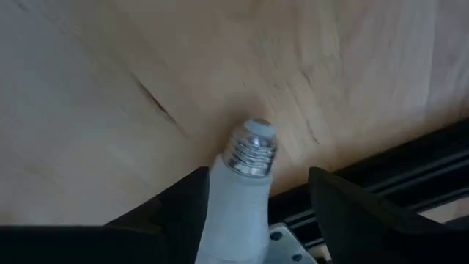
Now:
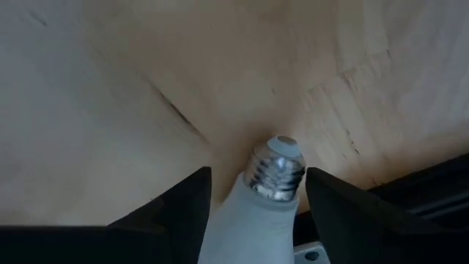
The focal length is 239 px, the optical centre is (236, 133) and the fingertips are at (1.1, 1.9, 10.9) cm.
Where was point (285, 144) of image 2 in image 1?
[260, 124]
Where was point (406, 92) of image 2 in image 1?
[355, 89]
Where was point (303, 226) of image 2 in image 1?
[272, 206]
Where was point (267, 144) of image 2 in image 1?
[244, 126]
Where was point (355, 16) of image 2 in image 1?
[314, 20]
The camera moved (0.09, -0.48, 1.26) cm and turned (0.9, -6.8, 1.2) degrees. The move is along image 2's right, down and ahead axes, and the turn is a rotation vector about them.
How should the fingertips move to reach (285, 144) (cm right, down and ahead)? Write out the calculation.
Same point in image 1: (260, 124)
Lens distortion: too large to triangulate
Estimated depth ≈ 11.4 cm
Right of the camera = (x − centre x) × depth / focal length = (285 − 236) × 11.4 / 239 = 2.3 cm
Down from the camera = (y − centre y) × depth / focal length = (144 − 133) × 11.4 / 239 = 0.5 cm
From the fingertips = (right, down, depth) − fingertips = (2.3, 0.5, 11.4) − (1.1, 1.9, 10.9) = (1.2, -1.4, 0.5) cm
If I closed now, would that point be between the fingertips? maybe
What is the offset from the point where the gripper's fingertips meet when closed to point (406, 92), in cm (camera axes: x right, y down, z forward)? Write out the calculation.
Same point in image 1: (355, 89)
Lens distortion: small
Corrected for the turn = (355, 89) rotated by (-0.9, 6.8, -1.2) degrees = (391, 87)
Disparity in x = 391 − 406 = -15 px
Pixels from centre = 391 − 236 = 155 px
Depth = (focal length × move right − pixels from centre × move ahead) / disparity = (239 × 0.09 − 155 × 1.26) / (-15) = (21.51 − 195.3) / (-15) = -173.79 / (-15) = 11.6 cm
Right of the camera = (x − centre x) × depth / focal length = (406 − 236) × 11.6 / 239 = 8.3 cm
Down from the camera = (y − centre y) × depth / focal length = (92 − 133) × 11.6 / 239 = -2.0 cm
From the fingertips = (right, down, depth) − fingertips = (8.3, -2.0, 11.6) − (1.1, 1.9, 10.9) = (7.2, -3.9, 0.7) cm
If I closed now, would that point be between the fingertips? no
